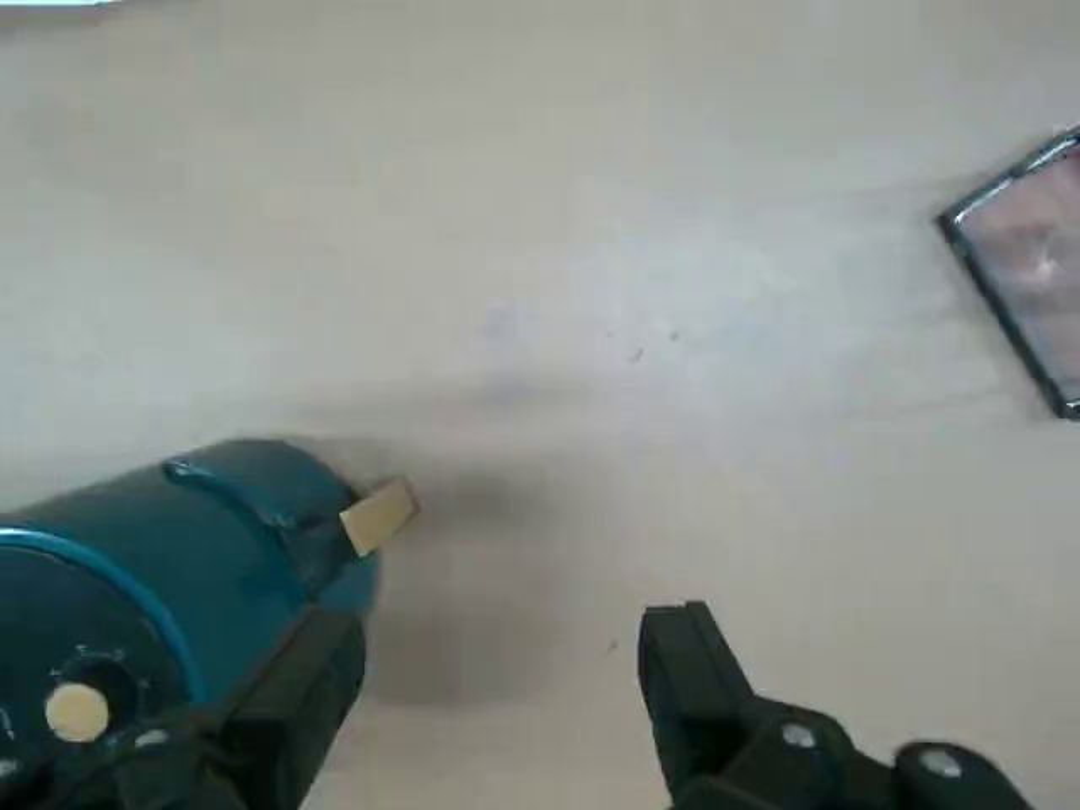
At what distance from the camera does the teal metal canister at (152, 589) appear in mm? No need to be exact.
approximately 347 millimetres
